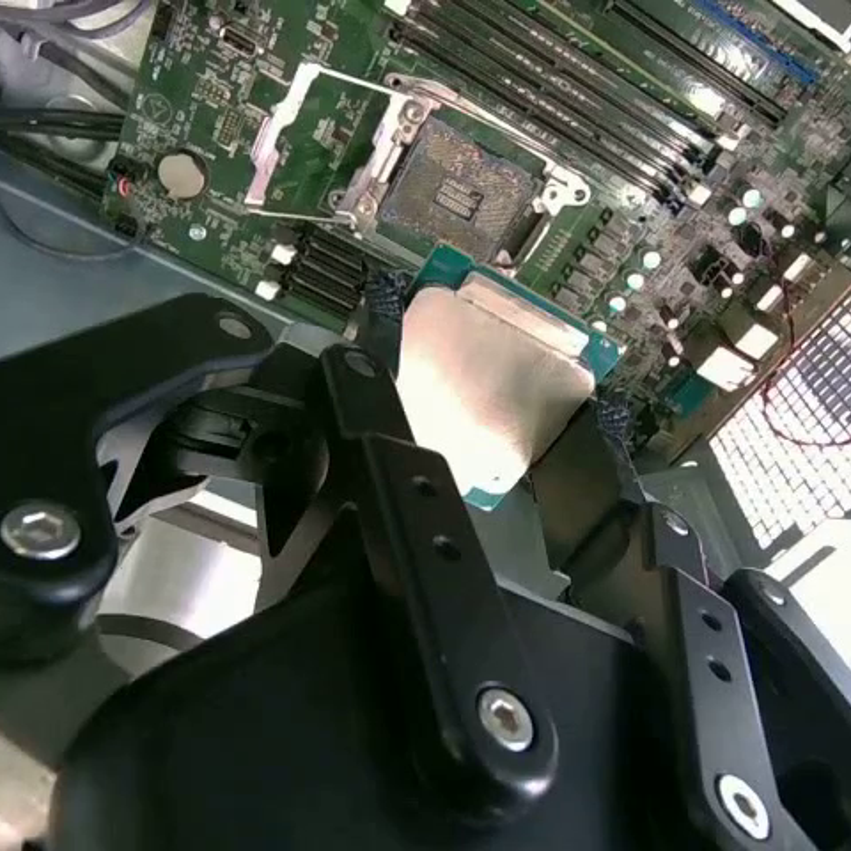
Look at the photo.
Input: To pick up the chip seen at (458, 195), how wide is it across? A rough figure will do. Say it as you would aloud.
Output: two inches
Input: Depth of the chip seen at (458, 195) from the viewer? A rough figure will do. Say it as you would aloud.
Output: twelve inches
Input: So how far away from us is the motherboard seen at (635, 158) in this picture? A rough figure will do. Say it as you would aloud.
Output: twelve inches
